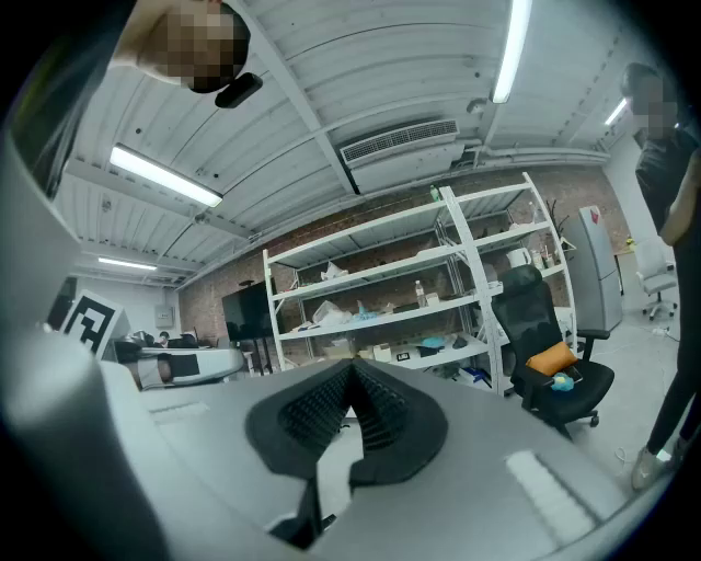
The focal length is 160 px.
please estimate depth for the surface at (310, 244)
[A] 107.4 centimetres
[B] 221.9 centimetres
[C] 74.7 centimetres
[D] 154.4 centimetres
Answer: D
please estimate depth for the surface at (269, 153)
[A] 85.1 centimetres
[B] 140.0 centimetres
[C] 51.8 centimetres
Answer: B
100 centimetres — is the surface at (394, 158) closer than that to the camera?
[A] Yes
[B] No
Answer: B
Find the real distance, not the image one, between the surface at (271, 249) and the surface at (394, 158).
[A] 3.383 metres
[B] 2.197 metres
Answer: B
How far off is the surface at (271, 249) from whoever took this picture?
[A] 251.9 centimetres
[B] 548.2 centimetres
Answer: A
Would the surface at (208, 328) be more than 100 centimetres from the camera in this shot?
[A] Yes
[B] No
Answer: A
